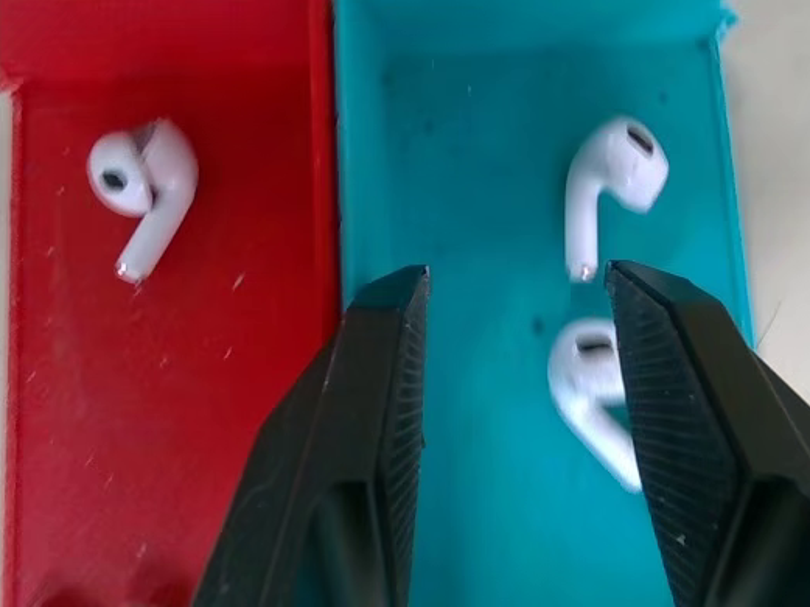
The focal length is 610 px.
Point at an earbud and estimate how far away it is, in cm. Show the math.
Location: (142, 170)
Edges: (131, 132), (165, 248)
Size in pixels = √((165 - 131)² + (248 - 132)²) = 121 px
Physical size ≈ 3.0 cm
Depth = focal length · physical size / size in pixels = 610 · 3.0 / 121 = 15.1 cm
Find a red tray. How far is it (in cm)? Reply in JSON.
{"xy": [145, 388], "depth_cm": 14.7}
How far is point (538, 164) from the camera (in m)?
0.148
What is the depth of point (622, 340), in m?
0.094
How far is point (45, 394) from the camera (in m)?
0.153
